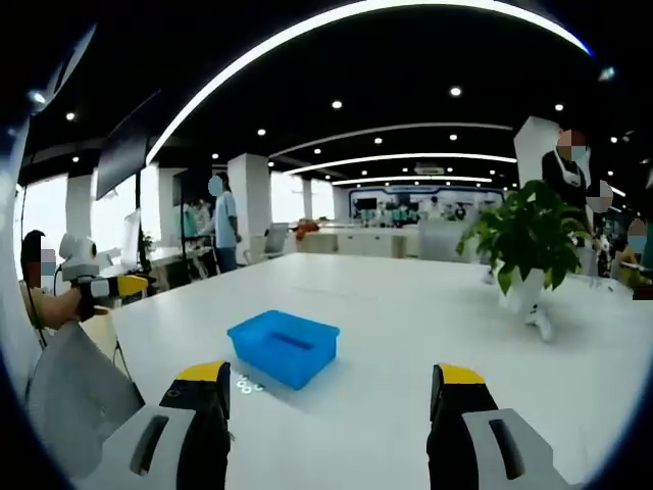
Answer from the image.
distance from camera to the washers @ (x=246, y=385): 27 centimetres
pixel (x=244, y=393) vs pixel (x=394, y=357) nearer: Pixel (x=244, y=393)
depth at the container @ (x=284, y=346): 38 centimetres
sensor-to-pixel (x=279, y=330) distance: 42 centimetres
distant one of pixel (x=169, y=359), pixel (x=152, y=223): Pixel (x=152, y=223)
